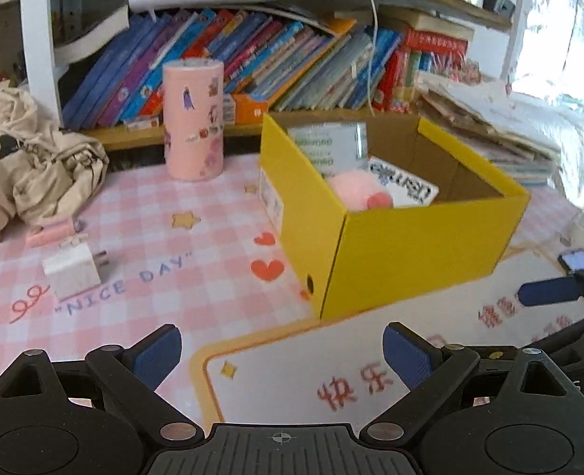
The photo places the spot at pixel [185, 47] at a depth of 0.51 m.
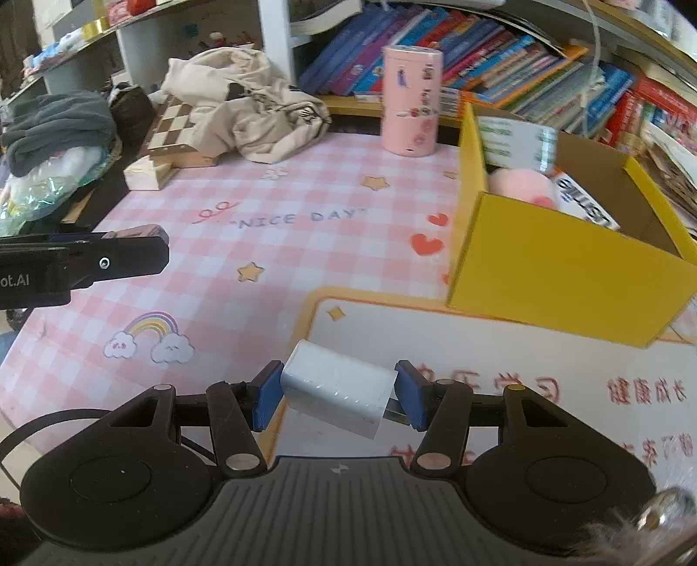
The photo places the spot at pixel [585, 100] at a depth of 0.40 m.
